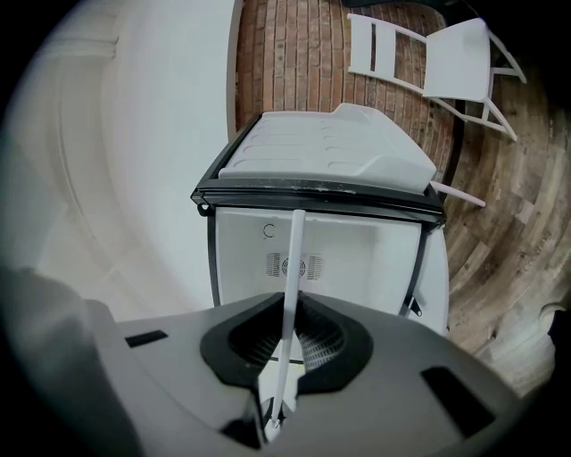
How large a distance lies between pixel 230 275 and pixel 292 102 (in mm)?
800

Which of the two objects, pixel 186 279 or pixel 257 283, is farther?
pixel 186 279

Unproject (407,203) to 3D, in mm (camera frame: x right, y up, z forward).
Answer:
(185, 36, 166)

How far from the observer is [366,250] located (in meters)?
0.41

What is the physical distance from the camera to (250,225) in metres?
0.38

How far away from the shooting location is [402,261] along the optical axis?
0.787ft

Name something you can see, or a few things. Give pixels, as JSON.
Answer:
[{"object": "shelf", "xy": [293, 269]}]

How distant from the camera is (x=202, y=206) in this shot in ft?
0.75

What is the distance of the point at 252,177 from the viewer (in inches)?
7.76

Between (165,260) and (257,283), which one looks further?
(165,260)

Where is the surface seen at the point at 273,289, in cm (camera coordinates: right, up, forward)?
(-5.0, -23.1, 47.1)

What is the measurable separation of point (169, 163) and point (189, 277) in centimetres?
126.2

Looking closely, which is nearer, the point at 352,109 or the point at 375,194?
the point at 375,194

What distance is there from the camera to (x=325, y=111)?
542mm

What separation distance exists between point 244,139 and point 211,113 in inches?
18.85

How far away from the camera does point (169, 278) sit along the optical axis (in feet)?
4.98

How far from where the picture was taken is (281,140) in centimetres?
28.0

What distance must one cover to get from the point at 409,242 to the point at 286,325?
11.58 inches
